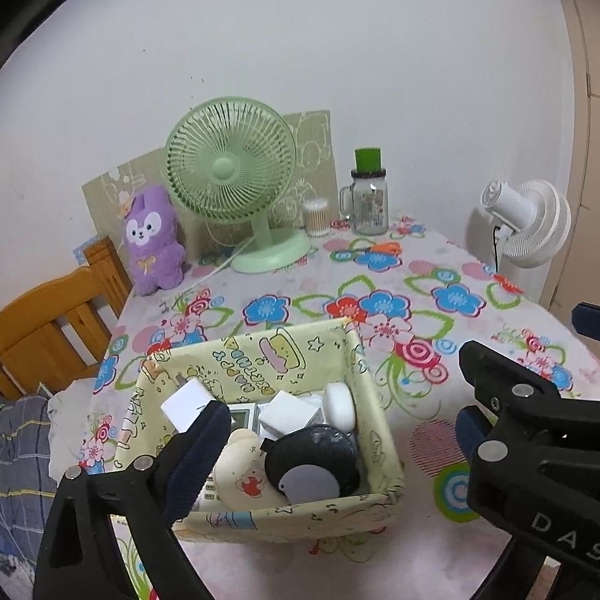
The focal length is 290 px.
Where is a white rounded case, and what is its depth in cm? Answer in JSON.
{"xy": [341, 408], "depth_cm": 22.6}
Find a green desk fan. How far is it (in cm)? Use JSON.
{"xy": [232, 162], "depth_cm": 34.5}
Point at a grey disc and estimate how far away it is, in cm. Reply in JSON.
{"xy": [309, 484], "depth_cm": 19.3}
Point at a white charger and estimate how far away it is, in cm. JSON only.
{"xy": [190, 403], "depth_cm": 21.7}
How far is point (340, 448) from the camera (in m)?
0.206
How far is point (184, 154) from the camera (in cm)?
32.8
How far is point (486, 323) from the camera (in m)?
0.359
